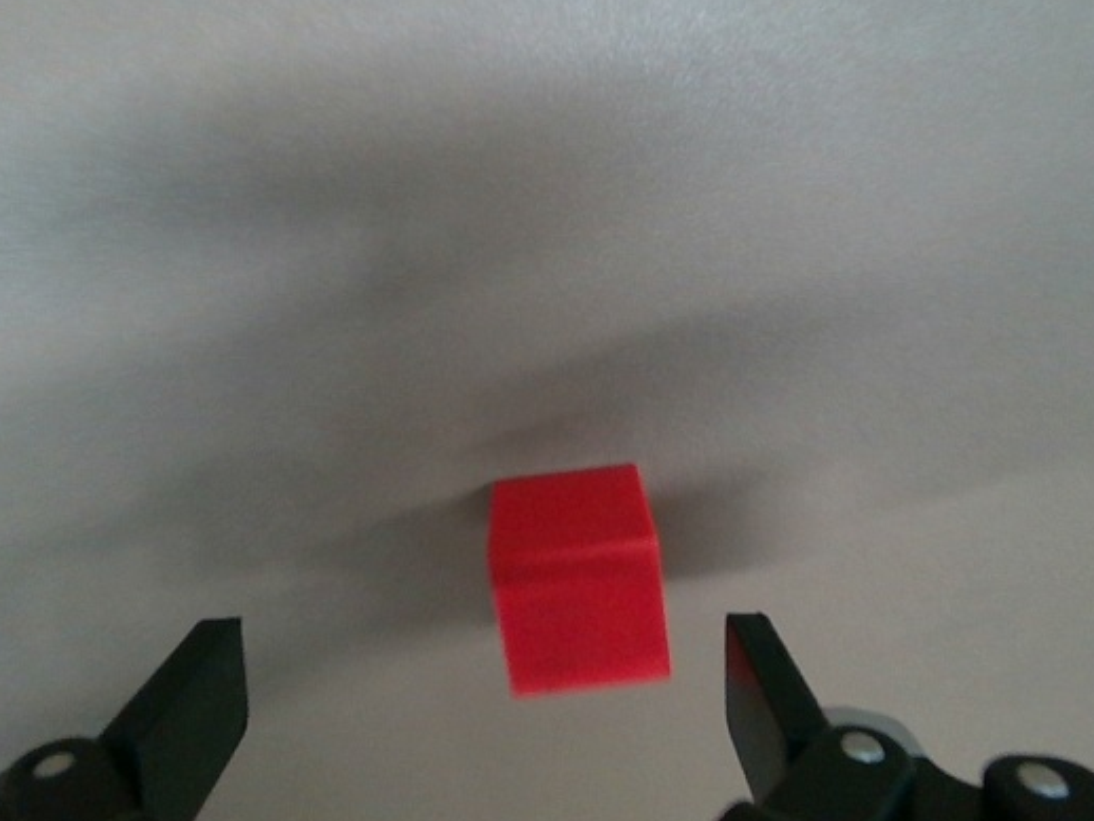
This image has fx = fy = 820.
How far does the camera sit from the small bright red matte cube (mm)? 166
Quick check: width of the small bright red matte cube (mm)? 35
